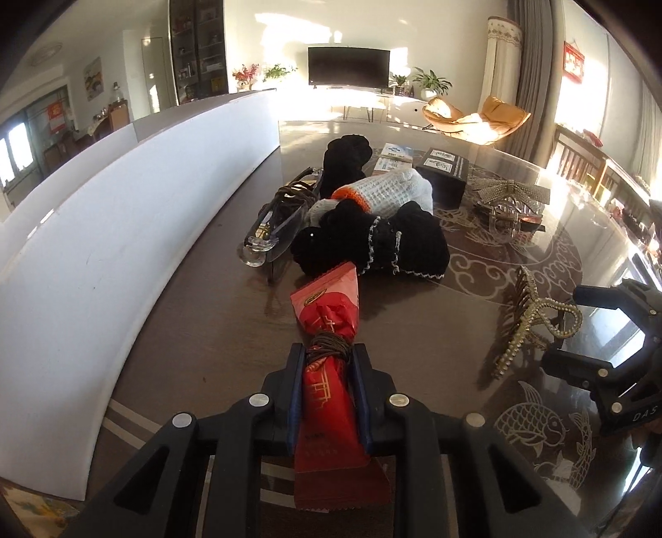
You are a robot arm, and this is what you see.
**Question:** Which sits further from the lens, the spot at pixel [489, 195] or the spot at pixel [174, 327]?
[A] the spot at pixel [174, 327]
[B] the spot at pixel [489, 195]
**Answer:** B

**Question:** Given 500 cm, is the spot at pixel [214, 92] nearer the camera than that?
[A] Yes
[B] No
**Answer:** A

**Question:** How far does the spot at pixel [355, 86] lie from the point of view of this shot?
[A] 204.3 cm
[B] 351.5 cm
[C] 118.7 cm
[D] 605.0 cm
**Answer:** A

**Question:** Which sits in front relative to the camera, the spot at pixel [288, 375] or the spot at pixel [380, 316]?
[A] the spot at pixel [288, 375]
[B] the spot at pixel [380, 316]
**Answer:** A

